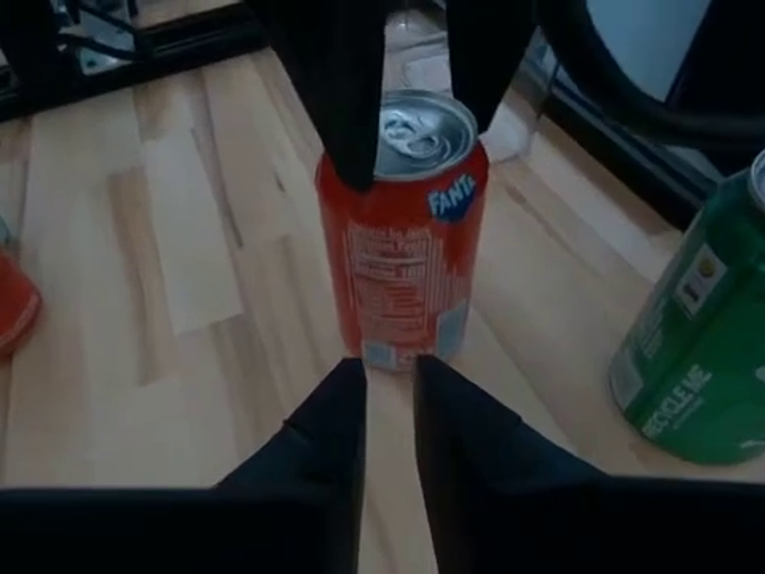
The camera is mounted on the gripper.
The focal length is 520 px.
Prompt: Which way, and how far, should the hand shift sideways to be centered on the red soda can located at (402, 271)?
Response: right by 0.018 m

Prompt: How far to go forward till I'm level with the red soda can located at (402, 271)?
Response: 0.084 m

